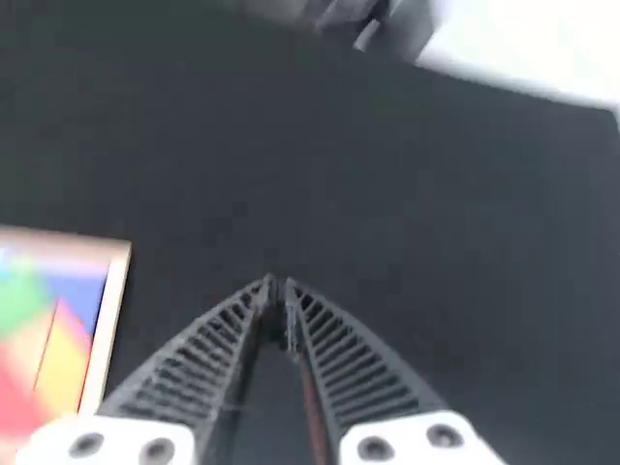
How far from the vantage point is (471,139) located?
46.5 centimetres

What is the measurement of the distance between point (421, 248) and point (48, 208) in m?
0.295

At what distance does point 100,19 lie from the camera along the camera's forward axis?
1.372ft

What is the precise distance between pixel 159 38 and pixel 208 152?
14.0 cm

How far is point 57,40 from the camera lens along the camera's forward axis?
0.394m

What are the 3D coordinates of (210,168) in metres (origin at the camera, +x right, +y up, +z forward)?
(-0.079, 0.049, 0.370)

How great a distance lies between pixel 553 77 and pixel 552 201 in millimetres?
924

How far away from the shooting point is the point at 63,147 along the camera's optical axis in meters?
0.345

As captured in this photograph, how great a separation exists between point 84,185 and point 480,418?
341 mm

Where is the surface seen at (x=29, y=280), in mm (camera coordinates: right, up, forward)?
(-181, -36, 291)

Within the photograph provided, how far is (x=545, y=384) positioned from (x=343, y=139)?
10.59 inches

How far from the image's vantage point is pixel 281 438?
28.4cm

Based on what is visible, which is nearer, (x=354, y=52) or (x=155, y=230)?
(x=155, y=230)

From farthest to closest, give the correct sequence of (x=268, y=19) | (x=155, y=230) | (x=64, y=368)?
(x=268, y=19) > (x=155, y=230) > (x=64, y=368)

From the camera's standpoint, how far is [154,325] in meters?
0.298

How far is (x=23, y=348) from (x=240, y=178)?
193 millimetres

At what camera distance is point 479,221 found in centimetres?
41.3

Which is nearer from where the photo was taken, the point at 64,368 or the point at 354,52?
the point at 64,368

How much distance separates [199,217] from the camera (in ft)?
1.132

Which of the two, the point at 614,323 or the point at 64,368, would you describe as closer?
the point at 64,368

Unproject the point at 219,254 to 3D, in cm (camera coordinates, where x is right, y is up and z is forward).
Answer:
(-6.5, -2.2, 33.4)

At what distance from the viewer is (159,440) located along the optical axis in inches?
2.89

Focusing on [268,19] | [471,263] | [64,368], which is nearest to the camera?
[64,368]
